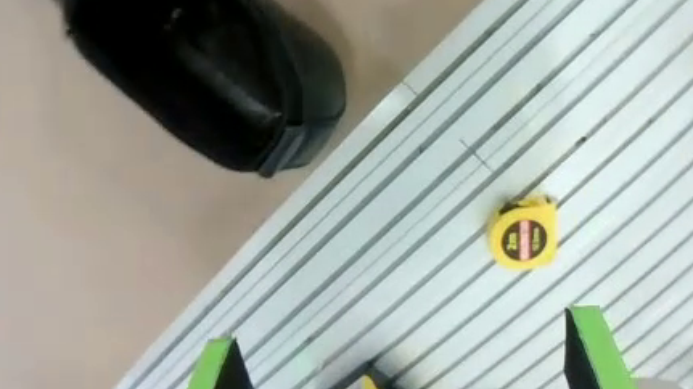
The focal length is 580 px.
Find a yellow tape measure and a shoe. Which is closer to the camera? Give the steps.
Yellow tape measure: pixel (524, 227), depth ≈ 47.7 cm
Shoe: pixel (163, 10), depth ≈ 23.0 cm
Depths: 23.0 < 47.7
Closer: shoe
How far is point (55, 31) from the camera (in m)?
0.29
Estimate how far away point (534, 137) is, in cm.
47.2
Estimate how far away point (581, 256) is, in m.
0.51
